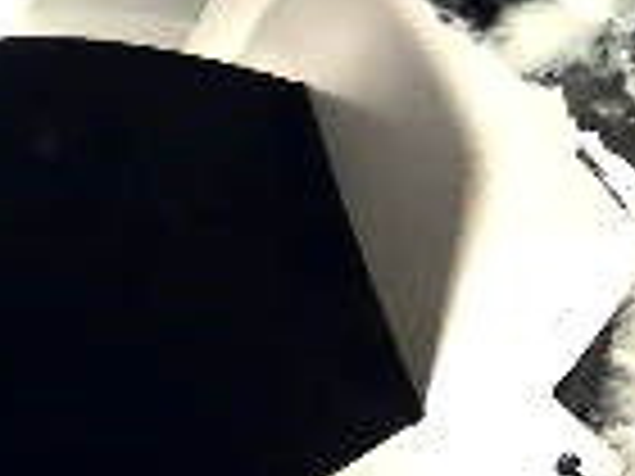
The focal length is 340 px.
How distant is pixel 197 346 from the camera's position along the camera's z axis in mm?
145

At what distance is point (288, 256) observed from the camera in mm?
192

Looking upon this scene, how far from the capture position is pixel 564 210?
0.385ft

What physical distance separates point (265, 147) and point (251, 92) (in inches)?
1.94

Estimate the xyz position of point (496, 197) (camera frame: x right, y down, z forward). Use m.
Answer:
(0.081, -0.022, 0.145)

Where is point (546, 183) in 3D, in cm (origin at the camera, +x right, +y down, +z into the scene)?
(9.5, -2.8, 12.5)

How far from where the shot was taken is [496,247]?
5.69 inches

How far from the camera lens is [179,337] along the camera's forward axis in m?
0.143

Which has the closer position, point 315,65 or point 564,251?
point 564,251

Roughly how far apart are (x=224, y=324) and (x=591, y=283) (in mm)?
161

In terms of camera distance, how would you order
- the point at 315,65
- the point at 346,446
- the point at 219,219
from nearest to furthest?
the point at 346,446 → the point at 219,219 → the point at 315,65

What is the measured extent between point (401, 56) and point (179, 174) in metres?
0.143

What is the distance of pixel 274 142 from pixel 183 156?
2.46 inches

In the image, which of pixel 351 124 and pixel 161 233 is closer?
pixel 161 233

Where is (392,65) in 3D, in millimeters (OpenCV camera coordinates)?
(40, -110, 205)

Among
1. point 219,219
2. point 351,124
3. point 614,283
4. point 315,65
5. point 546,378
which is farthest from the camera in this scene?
point 315,65

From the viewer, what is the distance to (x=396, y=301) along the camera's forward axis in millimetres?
197

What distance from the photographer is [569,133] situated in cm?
11.6

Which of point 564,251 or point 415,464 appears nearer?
point 564,251

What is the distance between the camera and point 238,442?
0.130 meters

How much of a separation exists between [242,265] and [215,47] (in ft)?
1.516

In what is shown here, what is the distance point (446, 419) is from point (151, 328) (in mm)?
157

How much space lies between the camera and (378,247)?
21.1cm
